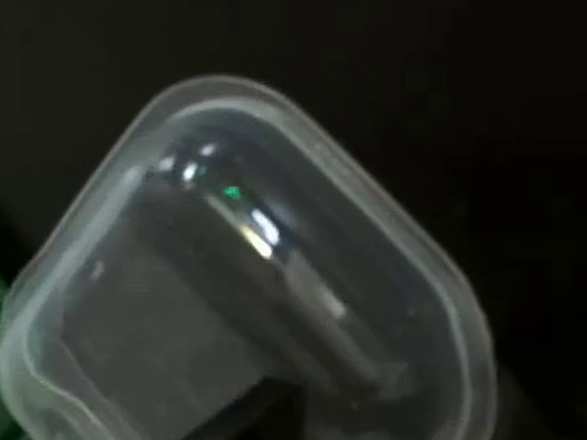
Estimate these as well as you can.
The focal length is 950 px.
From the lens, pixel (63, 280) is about 18 centimetres away.
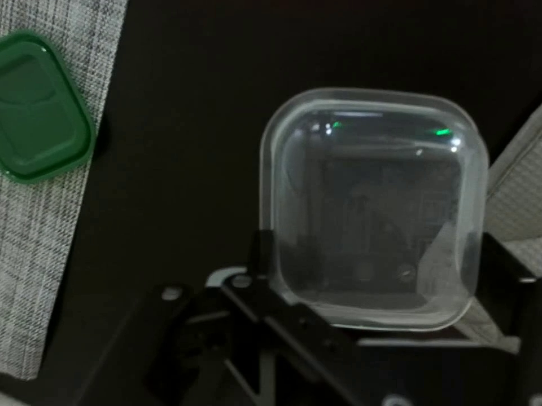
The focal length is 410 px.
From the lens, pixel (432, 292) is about 18 centimetres away.
